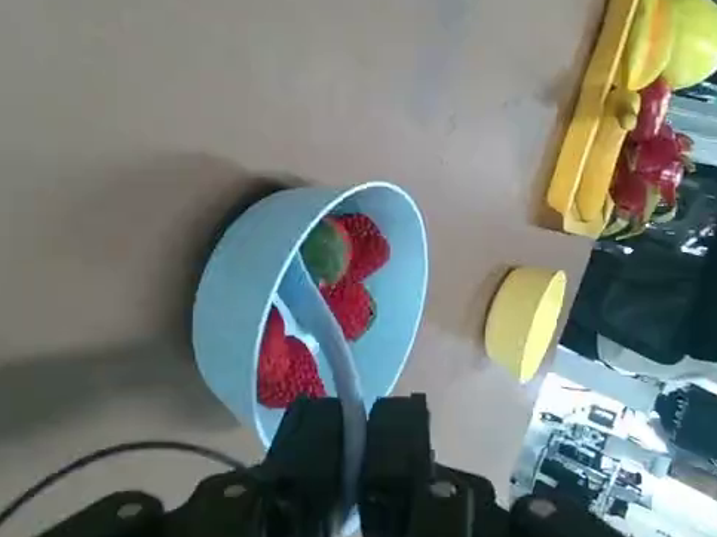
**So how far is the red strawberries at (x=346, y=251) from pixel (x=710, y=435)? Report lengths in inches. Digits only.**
91.8

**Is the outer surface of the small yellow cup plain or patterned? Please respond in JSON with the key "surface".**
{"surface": "plain"}

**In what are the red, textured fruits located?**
The red fruits are in the light blue bowl.

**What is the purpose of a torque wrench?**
A torque wrench is used to tighten a fastener to a specified torque.

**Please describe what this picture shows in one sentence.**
A black gripper holds a pale utensil in a light blue bowl of red strawberries on a tabletop, with a small yellow cup and a yellow container of fruit nearby.

